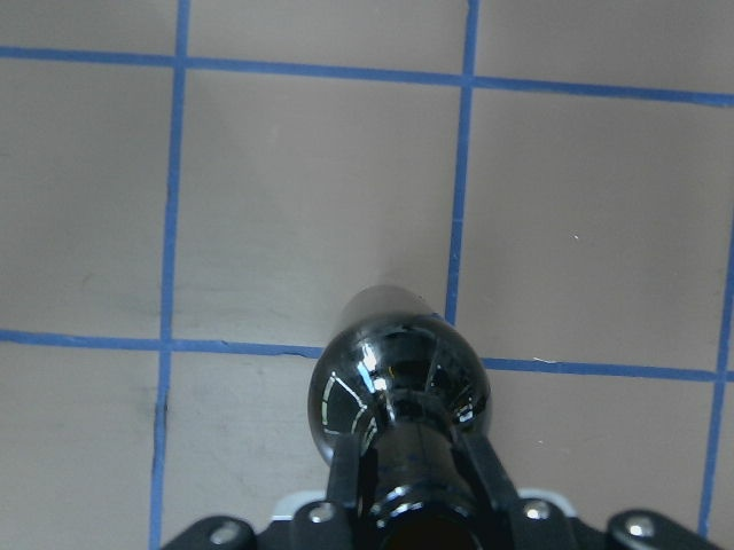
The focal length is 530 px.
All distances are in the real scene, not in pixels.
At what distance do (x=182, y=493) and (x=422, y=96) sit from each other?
0.398 meters

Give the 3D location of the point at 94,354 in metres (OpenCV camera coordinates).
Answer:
(-0.237, 0.069, 0.453)

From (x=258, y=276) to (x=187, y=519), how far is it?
0.221 meters

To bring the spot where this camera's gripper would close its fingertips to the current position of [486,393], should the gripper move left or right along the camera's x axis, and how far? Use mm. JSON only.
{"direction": "right", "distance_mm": 34}

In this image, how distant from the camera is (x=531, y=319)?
456 millimetres

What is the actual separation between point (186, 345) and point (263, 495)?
0.147 m

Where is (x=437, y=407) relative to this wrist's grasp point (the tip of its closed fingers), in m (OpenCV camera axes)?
(0.010, -0.013, 0.019)

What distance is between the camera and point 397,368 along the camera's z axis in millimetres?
193

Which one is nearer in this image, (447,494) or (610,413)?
(447,494)

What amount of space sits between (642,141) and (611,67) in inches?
2.68

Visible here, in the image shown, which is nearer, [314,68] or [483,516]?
[483,516]

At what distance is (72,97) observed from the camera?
17.41 inches

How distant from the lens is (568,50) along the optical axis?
0.446 meters

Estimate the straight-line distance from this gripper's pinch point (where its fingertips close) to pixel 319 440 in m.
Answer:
0.054

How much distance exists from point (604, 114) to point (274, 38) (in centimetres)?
28.5

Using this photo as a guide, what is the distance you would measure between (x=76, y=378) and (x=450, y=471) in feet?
1.389

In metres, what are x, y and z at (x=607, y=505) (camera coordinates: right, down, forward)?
(0.206, 0.204, 0.465)

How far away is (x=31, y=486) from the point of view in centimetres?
45.7

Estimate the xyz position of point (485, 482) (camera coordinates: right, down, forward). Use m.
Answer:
(0.028, 0.051, 0.129)

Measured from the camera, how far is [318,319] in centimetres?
45.4

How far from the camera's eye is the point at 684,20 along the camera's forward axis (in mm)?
446

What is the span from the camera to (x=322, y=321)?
454mm

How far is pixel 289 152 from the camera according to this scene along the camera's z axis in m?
0.447

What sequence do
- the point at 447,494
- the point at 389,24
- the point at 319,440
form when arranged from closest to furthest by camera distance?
the point at 447,494, the point at 319,440, the point at 389,24

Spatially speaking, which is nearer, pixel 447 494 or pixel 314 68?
pixel 447 494

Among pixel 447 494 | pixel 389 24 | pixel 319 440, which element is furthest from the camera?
pixel 389 24

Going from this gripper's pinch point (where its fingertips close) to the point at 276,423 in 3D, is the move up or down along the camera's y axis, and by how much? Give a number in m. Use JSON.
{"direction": "down", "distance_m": 0.071}
